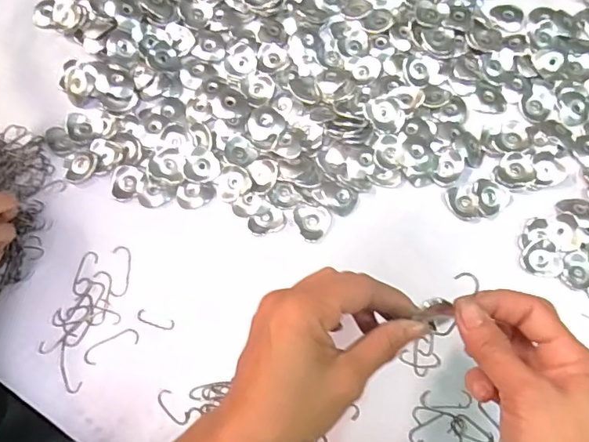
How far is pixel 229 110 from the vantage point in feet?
1.67

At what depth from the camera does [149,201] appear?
486 millimetres

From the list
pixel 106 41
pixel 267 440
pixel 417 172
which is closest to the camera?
pixel 267 440

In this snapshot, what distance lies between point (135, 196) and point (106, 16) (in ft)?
0.68

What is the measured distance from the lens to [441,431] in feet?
1.36

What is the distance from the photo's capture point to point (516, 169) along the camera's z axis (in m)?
0.48

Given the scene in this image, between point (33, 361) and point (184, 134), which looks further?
point (184, 134)

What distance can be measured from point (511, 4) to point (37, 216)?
1.797ft

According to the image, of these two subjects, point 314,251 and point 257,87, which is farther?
point 257,87

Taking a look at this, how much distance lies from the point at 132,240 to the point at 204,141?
11.9 centimetres

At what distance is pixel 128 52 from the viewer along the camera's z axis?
0.53 metres

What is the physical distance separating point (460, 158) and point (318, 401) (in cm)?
32.0

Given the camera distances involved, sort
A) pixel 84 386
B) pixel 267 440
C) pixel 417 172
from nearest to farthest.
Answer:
1. pixel 267 440
2. pixel 84 386
3. pixel 417 172

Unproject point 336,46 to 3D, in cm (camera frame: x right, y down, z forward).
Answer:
(4.5, -18.7, 53.1)

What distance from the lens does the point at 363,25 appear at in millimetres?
548

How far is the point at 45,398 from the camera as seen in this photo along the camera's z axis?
42.7cm

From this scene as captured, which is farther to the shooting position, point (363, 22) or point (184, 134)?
point (363, 22)

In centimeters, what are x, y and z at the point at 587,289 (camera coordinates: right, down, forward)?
(27.1, 6.4, 45.1)

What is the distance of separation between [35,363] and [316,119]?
0.34 meters

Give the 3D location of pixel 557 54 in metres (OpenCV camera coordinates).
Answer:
(0.274, -0.174, 0.509)

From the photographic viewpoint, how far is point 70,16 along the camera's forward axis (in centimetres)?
54.7

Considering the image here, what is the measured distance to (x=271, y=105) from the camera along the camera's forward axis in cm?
51.1

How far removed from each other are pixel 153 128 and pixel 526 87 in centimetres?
38.8
